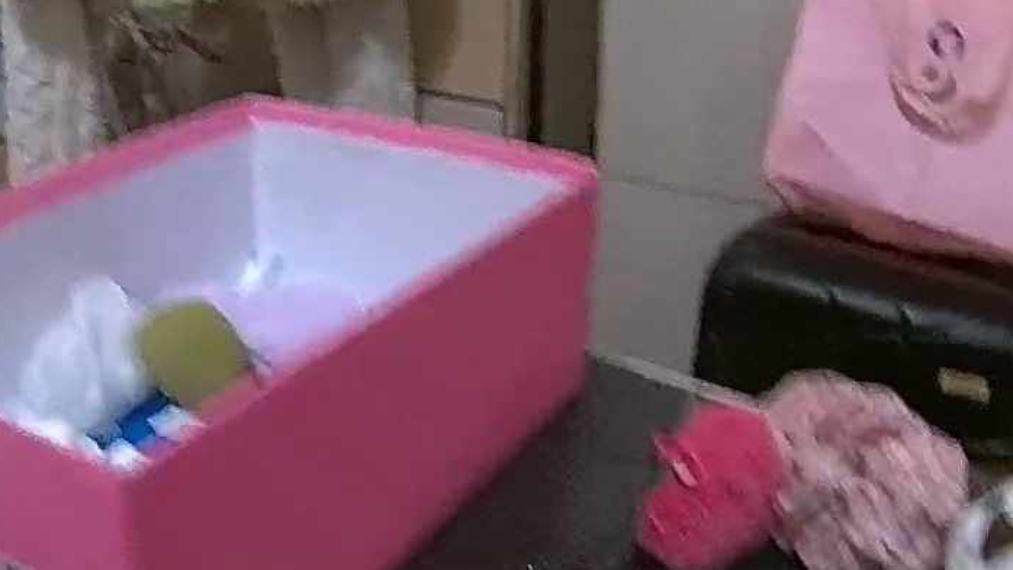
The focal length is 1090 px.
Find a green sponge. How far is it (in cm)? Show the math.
Position in the image: (187, 345)
Edges: (149, 378), (228, 321)
Span in the image = √((228 − 149)² + (378 − 321)²) = 97 px
Real span ≈ 4.1 cm
Depth = focal length × real span ÷ span in the image = 1090 × 4.1 ÷ 97 = 46.1 cm
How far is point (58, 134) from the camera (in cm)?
111.0
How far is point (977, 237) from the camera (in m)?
0.90
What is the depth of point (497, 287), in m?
0.40
